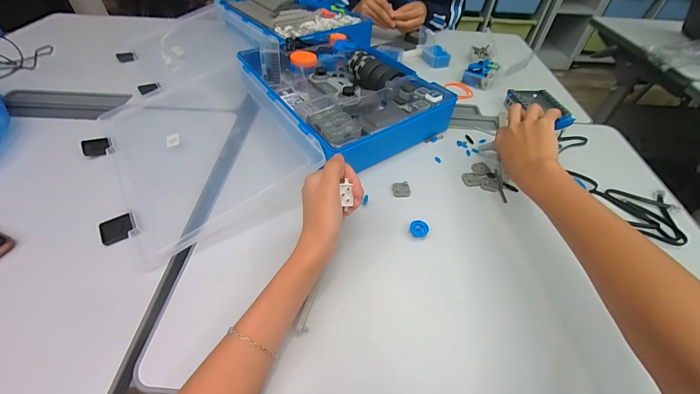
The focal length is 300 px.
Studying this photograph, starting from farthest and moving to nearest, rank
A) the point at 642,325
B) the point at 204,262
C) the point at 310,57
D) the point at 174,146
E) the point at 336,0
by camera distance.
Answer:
the point at 336,0, the point at 310,57, the point at 174,146, the point at 204,262, the point at 642,325

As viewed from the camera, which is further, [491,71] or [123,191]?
[491,71]

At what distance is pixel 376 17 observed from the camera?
79.0cm

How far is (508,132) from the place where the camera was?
1.403 feet

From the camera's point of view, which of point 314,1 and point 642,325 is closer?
point 642,325

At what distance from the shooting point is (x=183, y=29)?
78.2 centimetres

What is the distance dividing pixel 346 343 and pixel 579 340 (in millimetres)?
243

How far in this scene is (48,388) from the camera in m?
0.494

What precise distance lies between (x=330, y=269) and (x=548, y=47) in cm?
249.5

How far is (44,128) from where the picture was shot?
1.616 ft

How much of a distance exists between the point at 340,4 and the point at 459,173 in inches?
25.75

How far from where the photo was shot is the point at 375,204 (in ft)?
1.447

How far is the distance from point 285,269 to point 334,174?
108mm

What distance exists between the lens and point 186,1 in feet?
5.504

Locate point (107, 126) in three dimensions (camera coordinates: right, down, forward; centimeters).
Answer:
(-41.2, -11.9, 51.6)

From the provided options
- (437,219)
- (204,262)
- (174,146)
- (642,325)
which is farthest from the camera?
(174,146)

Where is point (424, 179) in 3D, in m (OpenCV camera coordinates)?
(0.118, -0.027, 0.478)

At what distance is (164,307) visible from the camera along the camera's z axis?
335mm

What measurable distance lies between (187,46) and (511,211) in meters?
0.788

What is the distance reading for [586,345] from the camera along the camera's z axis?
0.313 m

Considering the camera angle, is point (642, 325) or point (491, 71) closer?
point (642, 325)

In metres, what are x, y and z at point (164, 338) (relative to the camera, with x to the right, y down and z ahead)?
(-0.191, 0.146, 0.314)

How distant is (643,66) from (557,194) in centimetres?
93.7
